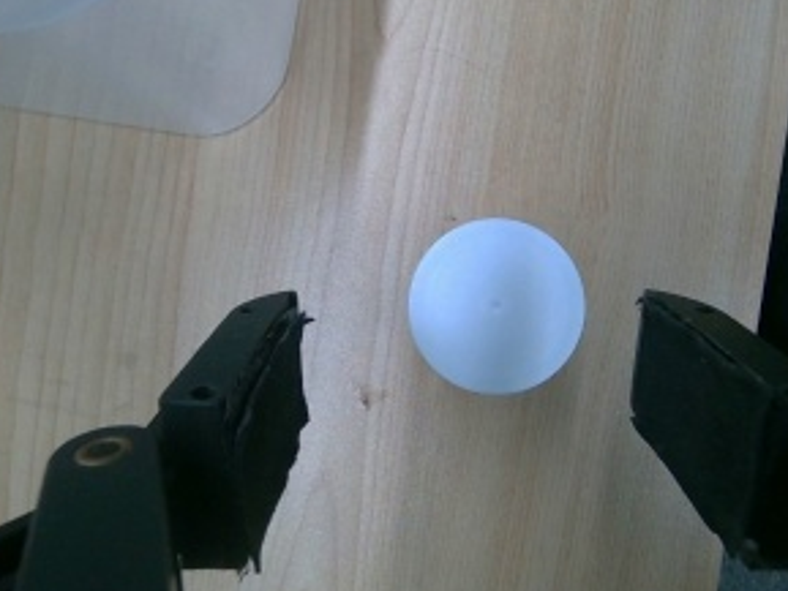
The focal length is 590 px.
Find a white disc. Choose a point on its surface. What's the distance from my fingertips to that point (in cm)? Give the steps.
Where the fingertips would meet: pixel (457, 339), depth ≈ 11.4 cm
White disc: pixel (497, 287), depth ≈ 13.4 cm
Ahead = object depth - fingertip depth = 13.4 - 11.4 = 2.0 cm
Right of the fingertips ≈ 1.1 cm
Down from the fingertips ≈ -1.0 cm
Distance = sqrt(ahead^2 + right^2 + down^2) = sqrt(2.0^2 + 1.1^2 + (-1.0)^2) = 2.5 cm
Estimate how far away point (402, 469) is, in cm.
18.9
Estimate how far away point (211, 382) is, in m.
0.074
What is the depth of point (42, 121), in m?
0.197
